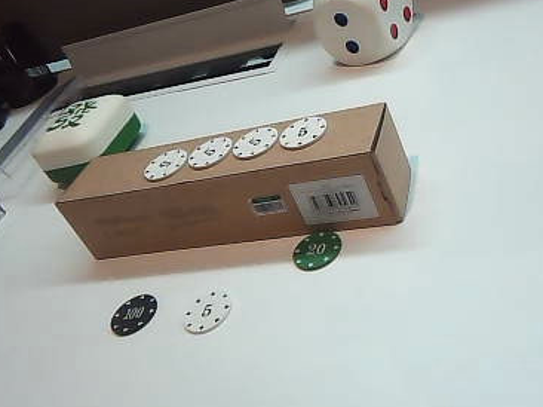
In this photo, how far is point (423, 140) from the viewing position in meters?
0.56

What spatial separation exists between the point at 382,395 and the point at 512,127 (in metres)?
0.25

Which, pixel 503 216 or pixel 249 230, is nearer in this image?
pixel 503 216

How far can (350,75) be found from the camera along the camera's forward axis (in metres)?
0.70

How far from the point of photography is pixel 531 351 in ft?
1.20

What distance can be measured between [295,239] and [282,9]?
426 mm

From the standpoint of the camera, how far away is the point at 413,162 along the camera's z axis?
0.54m

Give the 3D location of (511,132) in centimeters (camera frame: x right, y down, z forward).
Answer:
(18.8, -5.5, 51.7)

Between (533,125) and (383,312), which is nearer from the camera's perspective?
(383,312)

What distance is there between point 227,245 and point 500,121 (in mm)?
245

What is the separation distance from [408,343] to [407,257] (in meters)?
0.07

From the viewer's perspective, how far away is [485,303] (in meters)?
0.40

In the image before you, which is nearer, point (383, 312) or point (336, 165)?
point (383, 312)

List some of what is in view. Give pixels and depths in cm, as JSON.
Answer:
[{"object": "green chip", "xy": [315, 251], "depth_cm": 50.5}, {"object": "box", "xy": [239, 187], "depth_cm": 51.7}]

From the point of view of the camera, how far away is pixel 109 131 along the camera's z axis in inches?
29.10

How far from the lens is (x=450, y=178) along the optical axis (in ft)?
1.66

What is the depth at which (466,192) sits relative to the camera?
48.7cm

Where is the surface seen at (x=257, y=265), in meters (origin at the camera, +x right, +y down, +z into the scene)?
(-0.011, 0.047, 0.524)
